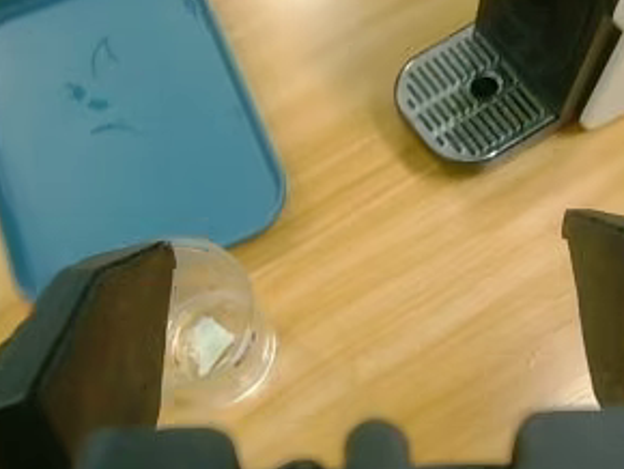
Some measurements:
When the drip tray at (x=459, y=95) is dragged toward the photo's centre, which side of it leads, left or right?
left
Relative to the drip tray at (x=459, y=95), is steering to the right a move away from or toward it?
toward
